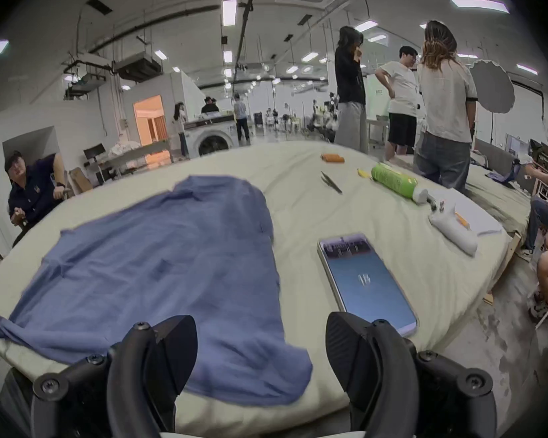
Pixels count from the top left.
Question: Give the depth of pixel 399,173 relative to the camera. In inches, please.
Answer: 15.7

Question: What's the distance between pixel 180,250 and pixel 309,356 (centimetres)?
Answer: 23.4

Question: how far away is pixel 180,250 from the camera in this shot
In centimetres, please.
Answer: 26.8

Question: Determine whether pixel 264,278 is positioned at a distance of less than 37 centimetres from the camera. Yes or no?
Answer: Yes.

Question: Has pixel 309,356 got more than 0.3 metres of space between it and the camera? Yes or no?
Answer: No.

